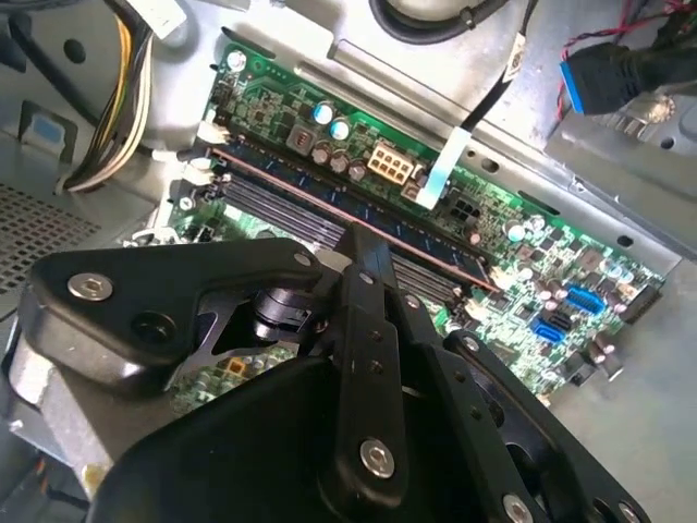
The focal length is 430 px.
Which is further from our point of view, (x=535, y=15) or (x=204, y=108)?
(x=204, y=108)

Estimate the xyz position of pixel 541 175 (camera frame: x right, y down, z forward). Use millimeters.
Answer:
(96, -42, 211)

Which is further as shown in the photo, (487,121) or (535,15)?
(487,121)

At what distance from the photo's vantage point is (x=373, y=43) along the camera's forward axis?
0.191 m

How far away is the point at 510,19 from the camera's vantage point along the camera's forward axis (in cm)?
18.2

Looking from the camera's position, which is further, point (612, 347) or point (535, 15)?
point (612, 347)

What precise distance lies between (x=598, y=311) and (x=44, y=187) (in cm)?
27.8

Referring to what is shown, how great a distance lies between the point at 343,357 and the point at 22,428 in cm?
5.8

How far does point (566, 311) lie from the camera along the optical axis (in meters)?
0.231

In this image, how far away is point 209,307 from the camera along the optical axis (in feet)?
0.291

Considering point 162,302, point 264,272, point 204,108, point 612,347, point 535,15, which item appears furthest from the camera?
point 612,347

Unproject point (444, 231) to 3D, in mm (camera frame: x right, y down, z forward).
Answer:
(48, -14, 213)

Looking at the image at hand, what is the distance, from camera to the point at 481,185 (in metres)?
0.203

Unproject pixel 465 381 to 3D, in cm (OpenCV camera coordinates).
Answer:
(2.5, 2.5, 9.0)

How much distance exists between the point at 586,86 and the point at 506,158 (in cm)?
5.6

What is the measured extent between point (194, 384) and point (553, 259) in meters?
0.221

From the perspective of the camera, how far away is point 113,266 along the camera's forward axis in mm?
77

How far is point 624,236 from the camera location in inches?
8.73

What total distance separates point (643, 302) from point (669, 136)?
83 mm

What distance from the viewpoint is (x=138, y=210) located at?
212 mm

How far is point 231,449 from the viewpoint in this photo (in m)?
0.062

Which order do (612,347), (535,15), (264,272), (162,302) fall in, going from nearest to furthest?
1. (162,302)
2. (264,272)
3. (535,15)
4. (612,347)

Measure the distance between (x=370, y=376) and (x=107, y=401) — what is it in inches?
1.70
